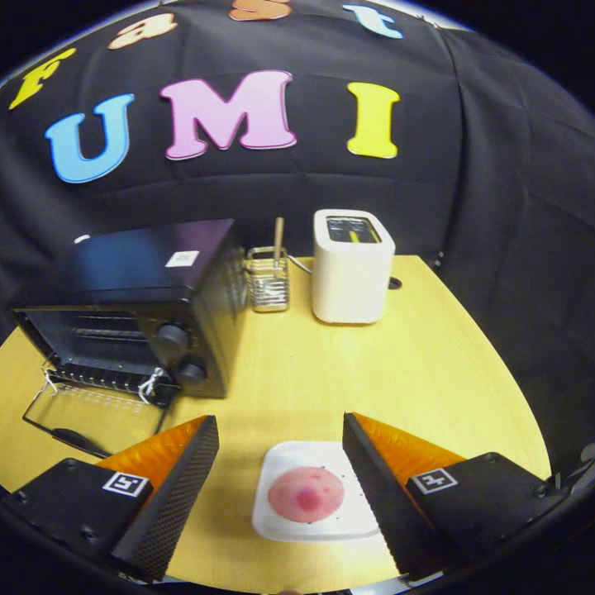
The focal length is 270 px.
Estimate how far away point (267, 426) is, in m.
0.319
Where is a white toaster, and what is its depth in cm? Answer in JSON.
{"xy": [352, 265], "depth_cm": 39.5}
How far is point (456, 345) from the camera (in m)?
0.406
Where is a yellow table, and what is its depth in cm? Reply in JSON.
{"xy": [326, 372], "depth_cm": 39.1}
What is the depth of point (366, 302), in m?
0.437
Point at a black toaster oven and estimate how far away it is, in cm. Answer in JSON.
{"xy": [136, 306], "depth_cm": 24.1}
